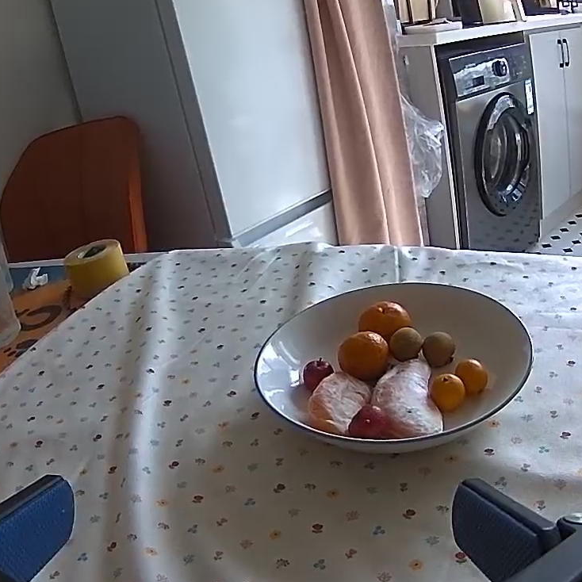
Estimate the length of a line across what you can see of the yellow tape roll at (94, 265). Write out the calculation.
True span ≈ 7.6 cm
Edges: (69, 279), (124, 258)
Apparent span = √((124 − 69)² + (279 − 258)²) = 59 px
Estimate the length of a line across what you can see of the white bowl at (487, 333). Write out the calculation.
True span ≈ 19.9 cm
Edges: (256, 384), (532, 352)
Apparent span = √((532 − 256)² + (384 − 352)²) = 278 px
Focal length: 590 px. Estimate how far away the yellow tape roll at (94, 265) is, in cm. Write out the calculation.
Distance = focal length × true span ÷ apparent span = 590 × 7.6 ÷ 59 = 76.0 cm
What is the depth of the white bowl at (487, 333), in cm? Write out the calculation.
Distance = focal length × true span ÷ apparent span = 590 × 19.9 ÷ 278 = 42.2 cm
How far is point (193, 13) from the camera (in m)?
1.03
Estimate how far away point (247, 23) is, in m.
1.12
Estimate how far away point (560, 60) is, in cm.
200.0
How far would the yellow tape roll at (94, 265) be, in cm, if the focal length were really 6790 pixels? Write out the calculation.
Distance = focal length × true span ÷ apparent span = 6790 × 7.6 ÷ 59 = 874.6 cm
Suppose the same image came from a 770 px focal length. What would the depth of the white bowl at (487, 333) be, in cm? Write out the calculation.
Distance = focal length × true span ÷ apparent span = 770 × 19.9 ÷ 278 = 55.1 cm
